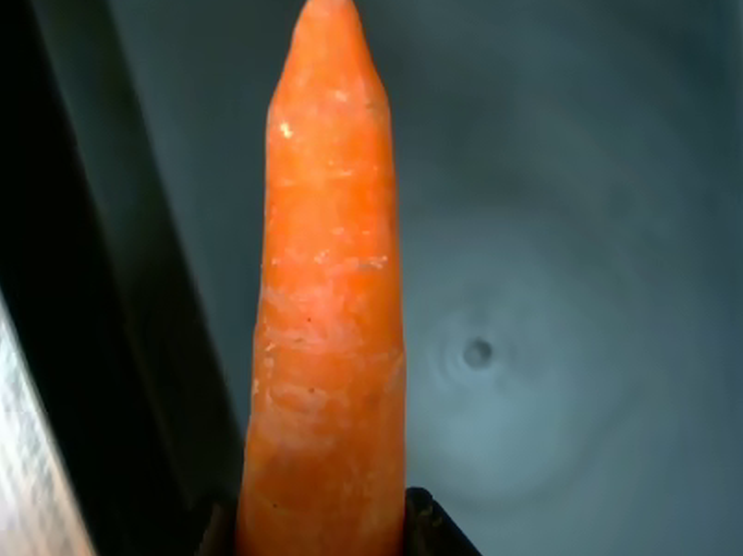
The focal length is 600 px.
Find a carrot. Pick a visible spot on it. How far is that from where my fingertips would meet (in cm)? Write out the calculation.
Where the fingertips would meet: pixel (310, 515), depth ≈ 9.5 cm
Carrot: pixel (324, 302), depth ≈ 8.2 cm
Ahead = object depth - fingertip depth = 8.2 - 9.5 = -1.3 cm
Right of the fingertips ≈ 0.2 cm
Down from the fingertips ≈ -3.4 cm
Straight-line distance = √(ahead² + right² + down²) = √((-1.3)² + 0.2² + (-3.4)²) = 3.6 cm
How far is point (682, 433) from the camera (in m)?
0.164
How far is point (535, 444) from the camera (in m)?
0.163
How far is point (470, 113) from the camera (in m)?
0.147
